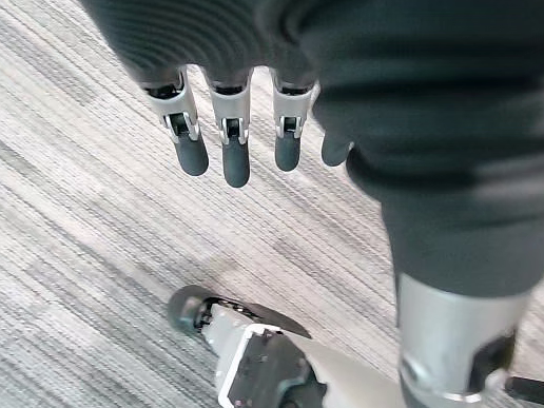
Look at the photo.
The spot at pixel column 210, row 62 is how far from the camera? 84 millimeters
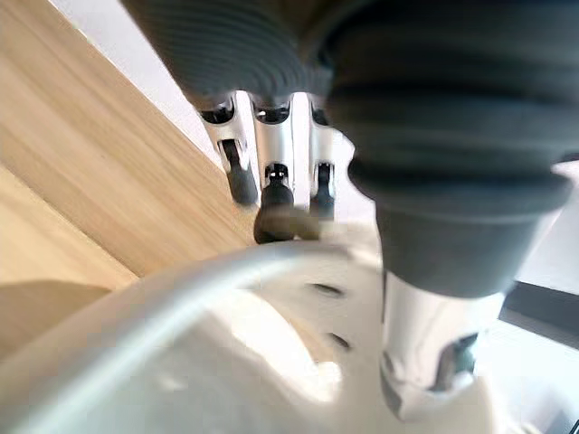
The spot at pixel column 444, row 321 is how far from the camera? 65 millimeters
